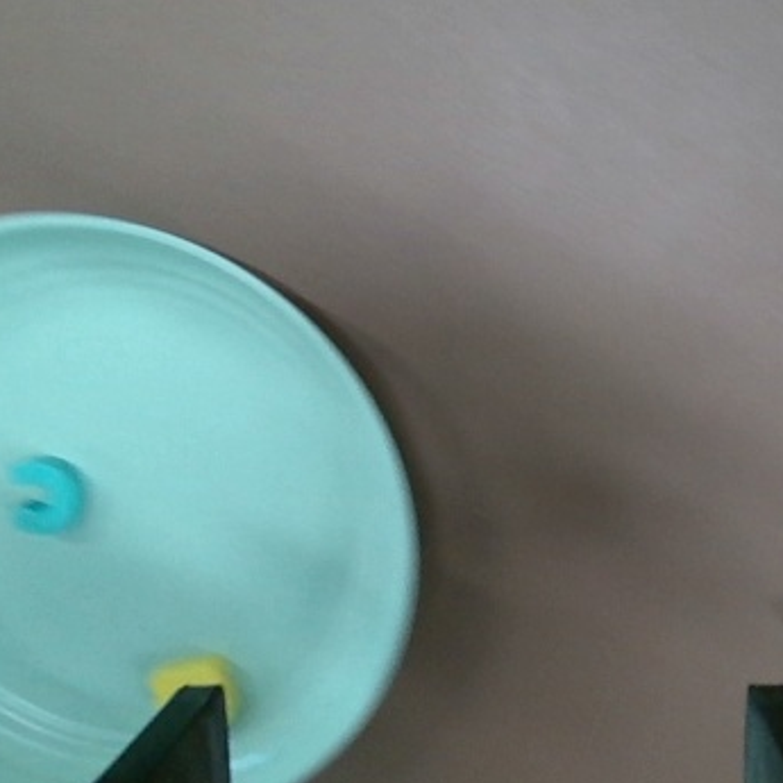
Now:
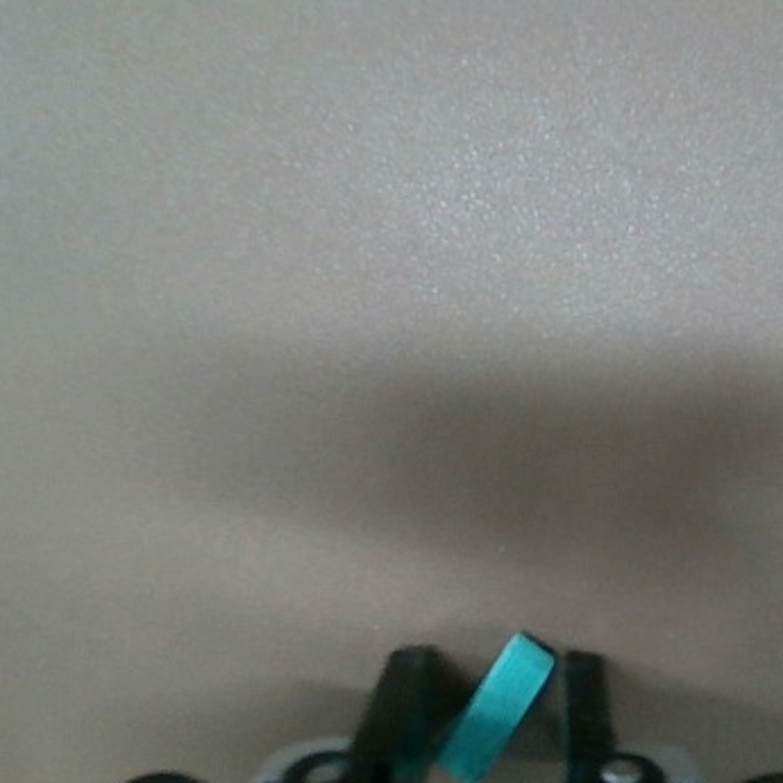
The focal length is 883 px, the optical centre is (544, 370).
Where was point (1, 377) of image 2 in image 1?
[646, 369]
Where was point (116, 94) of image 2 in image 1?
[776, 240]
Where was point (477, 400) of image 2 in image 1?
out of view
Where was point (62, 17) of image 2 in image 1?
[762, 186]
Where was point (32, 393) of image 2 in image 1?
[661, 383]
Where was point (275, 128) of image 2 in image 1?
out of view
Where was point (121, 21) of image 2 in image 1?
out of view
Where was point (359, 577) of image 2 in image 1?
out of view
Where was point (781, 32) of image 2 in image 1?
out of view
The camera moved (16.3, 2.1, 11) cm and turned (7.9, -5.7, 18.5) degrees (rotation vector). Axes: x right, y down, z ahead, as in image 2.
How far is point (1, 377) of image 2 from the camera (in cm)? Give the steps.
In image 1: (646, 369)
Lens distortion: small
Without the rotation = (646, 369) rotated by (-7.9, 5.7, -18.5) degrees = (750, 443)
Shift in x = 750 - 1 = 749 px
Pixels from centre = 750 - 544 = 206 px
Depth = (focal length × move right - pixels from centre × move ahead) / shift = (883 × 16.3 - 206 × 11) / 749 = (14392.9 - 2266) / 749 = 12126.9 / 749 = 16.2 cm
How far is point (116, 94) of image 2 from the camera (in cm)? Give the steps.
In image 1: (776, 240)
Lens distortion: small
Without the rotation = (776, 240) rotated by (-7.9, 5.7, -18.5) degrees = (831, 277)
Shift in x = 831 - 116 = 715 px
Pixels from centre = 831 - 544 = 287 px
Depth = (focal length × move right - pixels from centre × move ahead) / shift = (883 × 16.3 - 287 × 11) / 715 = (14392.9 - 3157) / 715 = 11235.9 / 715 = 15.7 cm
